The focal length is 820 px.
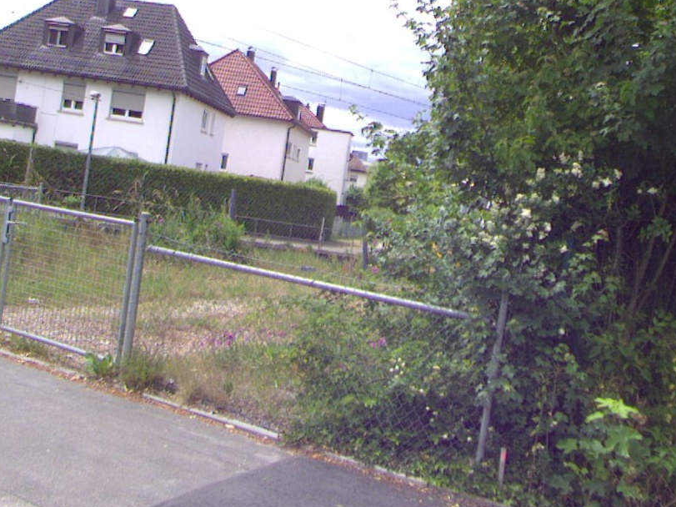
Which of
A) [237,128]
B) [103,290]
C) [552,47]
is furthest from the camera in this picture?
[237,128]

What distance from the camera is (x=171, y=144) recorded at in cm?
4011

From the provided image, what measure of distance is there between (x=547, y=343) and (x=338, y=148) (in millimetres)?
71935

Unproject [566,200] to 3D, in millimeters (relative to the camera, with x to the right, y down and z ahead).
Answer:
(1260, -286, 4535)

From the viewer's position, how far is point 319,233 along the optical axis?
120 feet

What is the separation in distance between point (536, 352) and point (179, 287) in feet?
22.2

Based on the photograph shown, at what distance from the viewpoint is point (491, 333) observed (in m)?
4.40

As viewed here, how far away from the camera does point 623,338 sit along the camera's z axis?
4.39m

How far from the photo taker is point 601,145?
446 centimetres

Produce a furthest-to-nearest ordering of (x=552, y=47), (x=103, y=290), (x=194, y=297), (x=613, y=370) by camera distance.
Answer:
(x=194, y=297)
(x=103, y=290)
(x=552, y=47)
(x=613, y=370)

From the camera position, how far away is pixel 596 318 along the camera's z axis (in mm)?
4422

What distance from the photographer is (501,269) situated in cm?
452

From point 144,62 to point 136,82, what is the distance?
1.67 m

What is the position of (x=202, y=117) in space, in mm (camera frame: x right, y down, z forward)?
(-7359, -7091, 44036)

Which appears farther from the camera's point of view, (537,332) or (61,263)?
(61,263)

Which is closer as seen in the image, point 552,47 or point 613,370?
point 613,370

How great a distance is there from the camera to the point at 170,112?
1575 inches

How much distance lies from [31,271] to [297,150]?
50425 millimetres

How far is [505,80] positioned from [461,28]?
0.44m

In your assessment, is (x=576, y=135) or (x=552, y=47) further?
(x=552, y=47)

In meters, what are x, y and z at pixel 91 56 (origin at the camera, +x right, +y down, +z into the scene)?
(-12.55, -9.65, 41.12)

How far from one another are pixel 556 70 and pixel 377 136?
3.74 feet

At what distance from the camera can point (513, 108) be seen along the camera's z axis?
554cm
